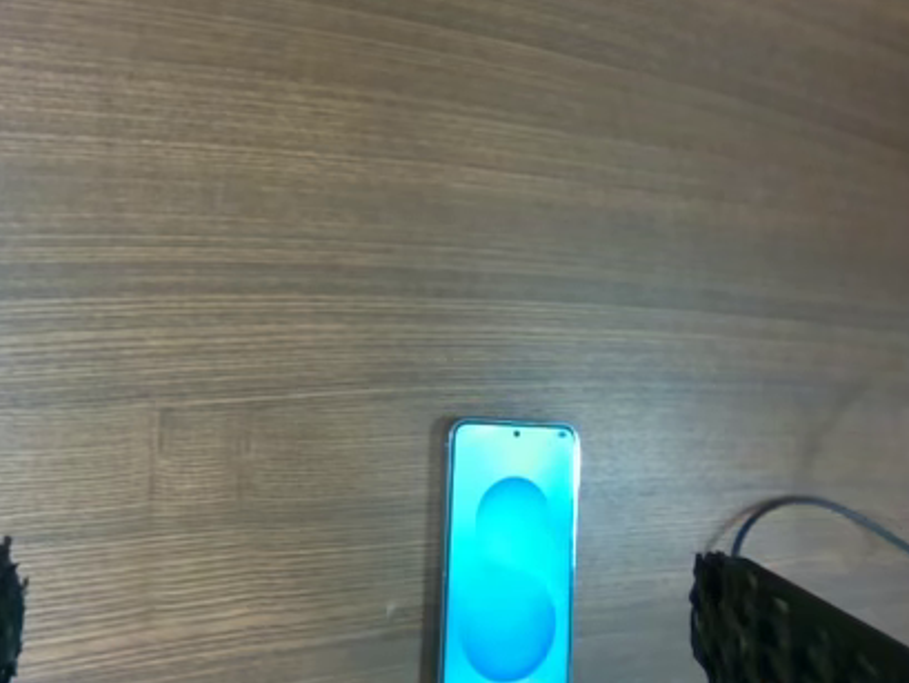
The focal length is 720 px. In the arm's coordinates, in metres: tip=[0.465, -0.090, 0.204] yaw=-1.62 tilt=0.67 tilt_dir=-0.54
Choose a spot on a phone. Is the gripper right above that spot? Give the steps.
Phone: at (514, 457)
Where the gripper would land: (182, 472)
Offset right in the picture ~ 0.154 m
Offset up in the picture ~ 0.007 m
Picture right, in the arm's axes = (cos(yaw), sin(yaw)) = (cos(-1.62), sin(-1.62)) = (-0.049, -0.999)
Picture up, in the arm's axes = (-sin(yaw), cos(yaw)) = (0.999, -0.049)
Move = offset right * picture right + offset up * picture up = 0.154 * (-0.049, -0.999) + 0.007 * (0.999, -0.049) = (-0.001, -0.154) m
Goal = tip + move = (0.465, -0.090) + (-0.001, -0.154) = (0.464, -0.244) m
Distance to move = sqrt((-0.001)**2 + (-0.154)**2) = 0.154 m
Lined up (within 0.02 m)? 0.154 >= 0.02, so no
